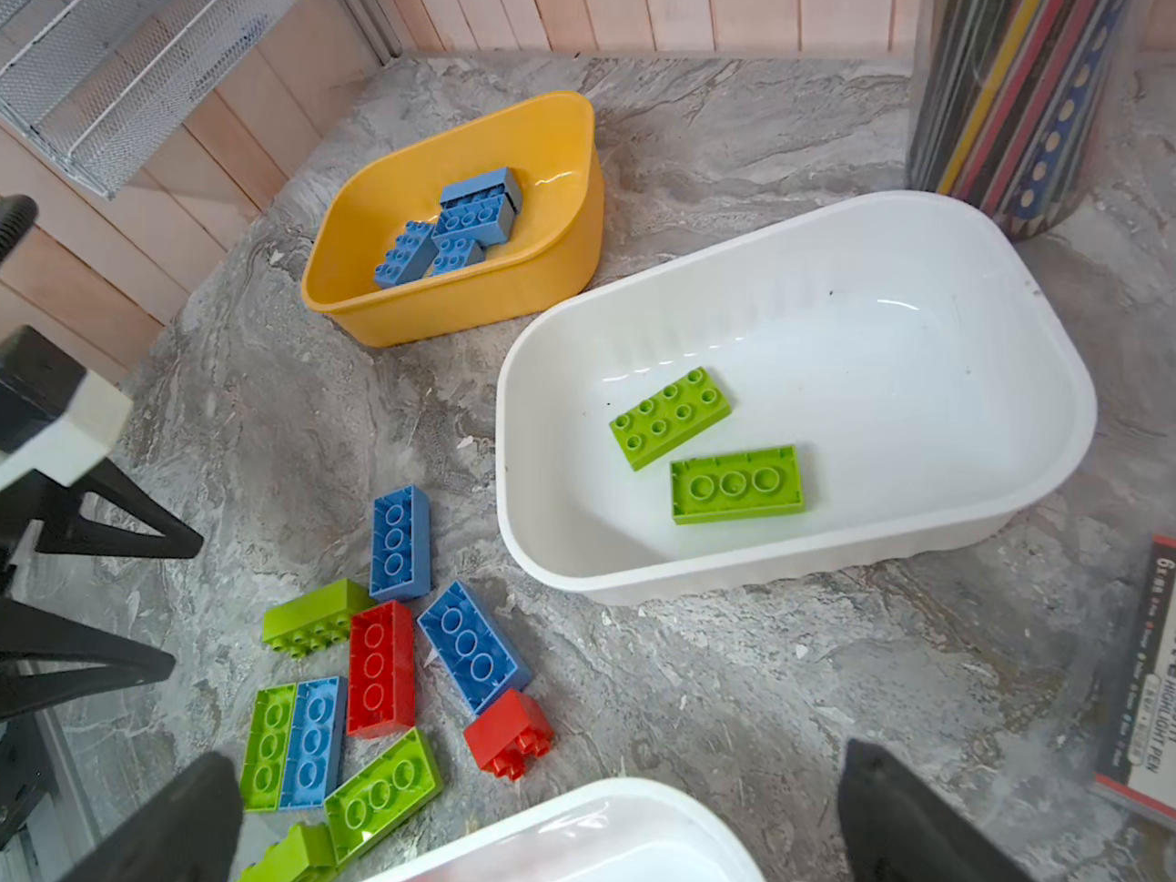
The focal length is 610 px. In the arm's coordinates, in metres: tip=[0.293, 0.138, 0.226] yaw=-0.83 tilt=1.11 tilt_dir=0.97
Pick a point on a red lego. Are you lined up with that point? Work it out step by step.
Red lego: pixel (508, 735)
Where the gripper would land, going straight down: (702, 830)
Error right in the picture ≈ -0.090 m
Error up in the picture ≈ 0.039 m
Picture right, in the arm's axes = (cos(yaw), sin(yaw)) = (cos(-0.83), sin(-0.83)) = (0.675, -0.738)
Picture up, in the arm's axes = (-sin(yaw), cos(yaw)) = (0.738, 0.675)
Move = error right × picture right + error up × picture up = -0.090 × (0.675, -0.738) + 0.039 × (0.738, 0.675) = (-0.032, 0.093) m
New position = tip + move = (0.293, 0.138) + (-0.032, 0.093) = (0.261, 0.231) m
Distance to move = √((-0.032)² + 0.093²) = 0.098 m
Lined up (within 0.02 m)? 0.098 ≥ 0.02, so no
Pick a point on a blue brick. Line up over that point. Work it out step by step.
Blue brick: pixel (483, 664)
Where the gripper would land, going straight down: (702, 830)
Error right in the picture ≈ -0.112 m
Error up in the picture ≈ 0.075 m
Picture right, in the arm's axes = (cos(yaw), sin(yaw)) = (cos(-0.83), sin(-0.83)) = (0.675, -0.738)
Picture up, in the arm's axes = (-sin(yaw), cos(yaw)) = (0.738, 0.675)
Move = error right × picture right + error up × picture up = -0.112 × (0.675, -0.738) + 0.075 × (0.738, 0.675) = (-0.020, 0.133) m
New position = tip + move = (0.293, 0.138) + (-0.020, 0.133) = (0.273, 0.271) m
Distance to move = √((-0.020)² + 0.133²) = 0.134 m
Lined up already (within 0.02 m)? 0.134 ≥ 0.02, so no
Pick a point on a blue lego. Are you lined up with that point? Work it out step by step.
Blue lego: pixel (404, 508)
Where the gripper would land, going straight down: (702, 830)
Error right in the picture ≈ -0.170 m
Error up in the picture ≈ 0.172 m
Picture right, in the arm's axes = (cos(yaw), sin(yaw)) = (cos(-0.83), sin(-0.83)) = (0.675, -0.738)
Picture up, in the arm's axes = (-sin(yaw), cos(yaw)) = (0.738, 0.675)
Move = error right × picture right + error up × picture up = -0.170 × (0.675, -0.738) + 0.172 × (0.738, 0.675) = (0.012, 0.242) m
New position = tip + move = (0.293, 0.138) + (0.012, 0.242) = (0.305, 0.380) m
Distance to move = √(0.012² + 0.242²) = 0.242 m
Lined up (within 0.02 m)? 0.242 ≥ 0.02, so no
